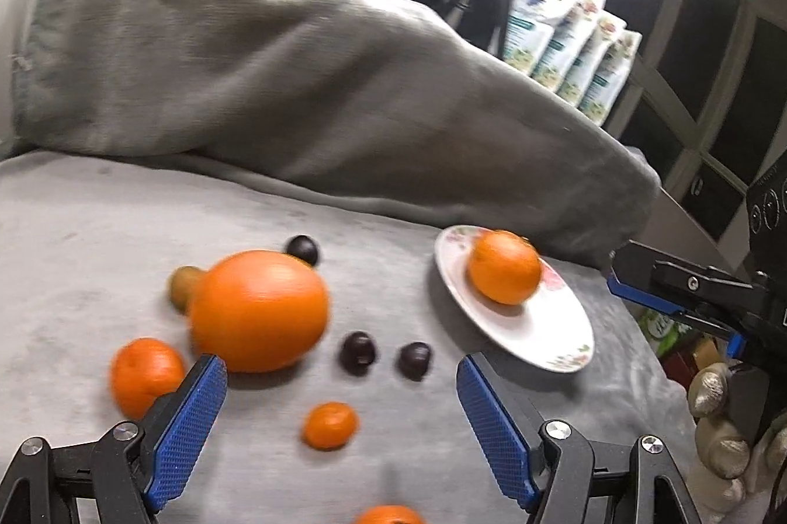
(1) Tell me which way the large orange at pixel [259, 310] should move sideways to be centred in the frame.
A) left
B) right
Solution: B
(2) Would a 6 inches gap between the fingers be wide enough for the large orange at pixel [259, 310]?
A) No
B) Yes
Solution: B
